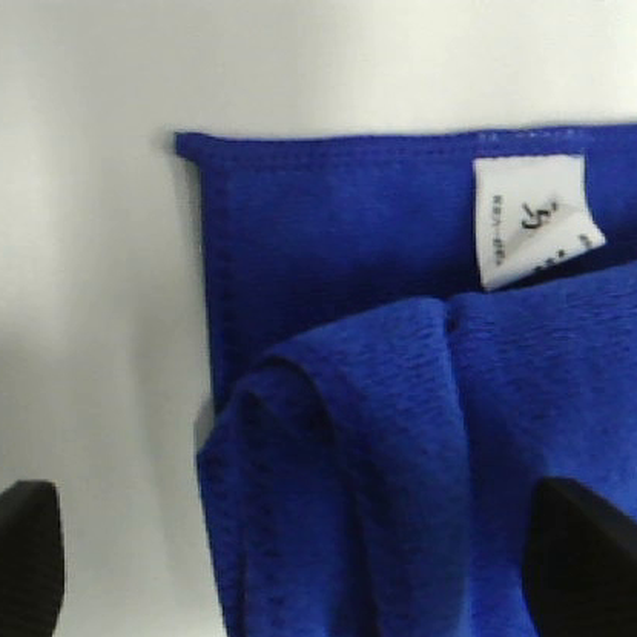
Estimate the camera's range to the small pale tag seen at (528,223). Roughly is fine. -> It's roughly 6 inches from the lens.
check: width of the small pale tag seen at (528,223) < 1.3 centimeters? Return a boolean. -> False
